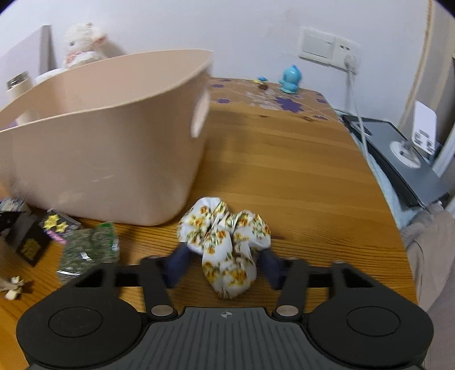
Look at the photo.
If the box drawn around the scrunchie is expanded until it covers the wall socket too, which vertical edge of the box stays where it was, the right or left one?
Left.
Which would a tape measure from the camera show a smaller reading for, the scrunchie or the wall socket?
The scrunchie.
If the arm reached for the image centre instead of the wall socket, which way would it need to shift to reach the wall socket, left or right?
Right.
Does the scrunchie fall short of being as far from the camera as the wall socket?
Yes.
